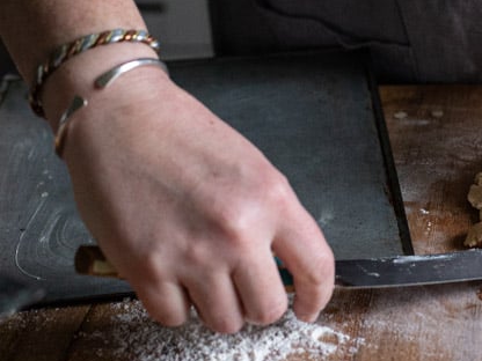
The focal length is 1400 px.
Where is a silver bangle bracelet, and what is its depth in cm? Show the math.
Position in the image: (99, 85)
Opposite edges: (55, 138), (152, 58)
Size in pixels = sqrt((152 - 55)^2 + (138 - 58)^2) = 126 px
Physical size: about 6.6 cm
Distance from the camera = focal length * physical size / size in pixels = 1400 * 6.6 / 126 = 73.3 cm
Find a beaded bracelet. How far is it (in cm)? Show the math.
Position in the image: (81, 49)
Opposite edges: (29, 89), (146, 30)
Size in pixels = sqrt((146 - 29)^2 + (89 - 30)^2) = 131 px
Physical size: about 7.0 cm
Distance from the camera = focal length * physical size / size in pixels = 1400 * 7.0 / 131 = 74.8 cm
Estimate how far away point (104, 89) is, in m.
0.731
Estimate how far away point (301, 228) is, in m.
0.717
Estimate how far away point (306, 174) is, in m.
0.917
